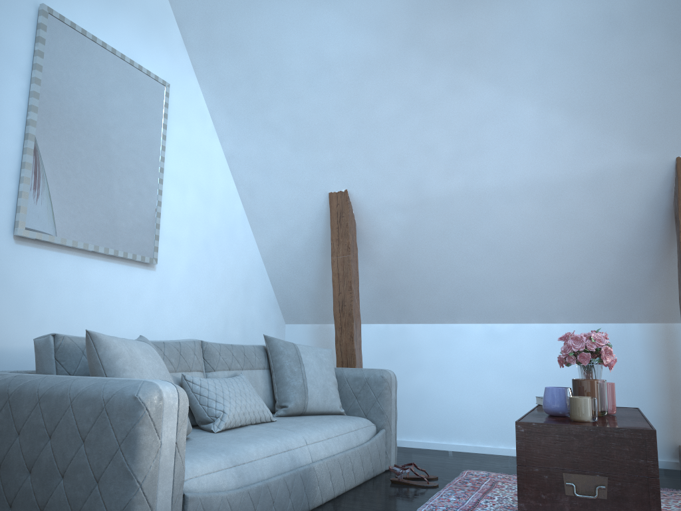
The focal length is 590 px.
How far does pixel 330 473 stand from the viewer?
285 centimetres

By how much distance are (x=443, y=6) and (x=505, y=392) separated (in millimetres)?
2692

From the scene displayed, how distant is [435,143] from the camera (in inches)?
152

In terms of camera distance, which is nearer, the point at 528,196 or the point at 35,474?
the point at 35,474

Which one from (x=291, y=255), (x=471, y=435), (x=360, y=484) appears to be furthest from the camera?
(x=291, y=255)

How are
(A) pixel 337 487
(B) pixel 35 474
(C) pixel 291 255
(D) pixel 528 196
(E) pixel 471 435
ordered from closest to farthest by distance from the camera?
(B) pixel 35 474 < (A) pixel 337 487 < (D) pixel 528 196 < (E) pixel 471 435 < (C) pixel 291 255

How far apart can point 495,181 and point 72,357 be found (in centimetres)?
273

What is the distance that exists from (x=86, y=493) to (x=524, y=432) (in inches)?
54.6

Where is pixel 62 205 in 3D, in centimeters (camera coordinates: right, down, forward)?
(-142, -26, 301)

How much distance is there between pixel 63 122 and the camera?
3.04 metres

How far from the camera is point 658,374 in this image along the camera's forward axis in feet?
13.0

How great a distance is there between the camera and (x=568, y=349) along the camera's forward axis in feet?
8.32

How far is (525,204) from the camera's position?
3.88 m

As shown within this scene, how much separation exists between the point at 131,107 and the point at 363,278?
210 cm

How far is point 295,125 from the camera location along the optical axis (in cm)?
411

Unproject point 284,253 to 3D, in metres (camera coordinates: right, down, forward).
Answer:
(-0.45, -0.01, 4.75)

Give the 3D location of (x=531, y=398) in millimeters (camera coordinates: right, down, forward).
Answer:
(1385, 1038, 4272)

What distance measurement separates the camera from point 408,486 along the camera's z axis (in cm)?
320

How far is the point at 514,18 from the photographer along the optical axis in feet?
10.9

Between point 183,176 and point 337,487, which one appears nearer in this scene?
point 337,487

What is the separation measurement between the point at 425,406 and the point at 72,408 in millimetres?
3220

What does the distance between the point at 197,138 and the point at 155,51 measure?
2.06 feet

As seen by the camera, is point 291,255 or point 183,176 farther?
point 291,255
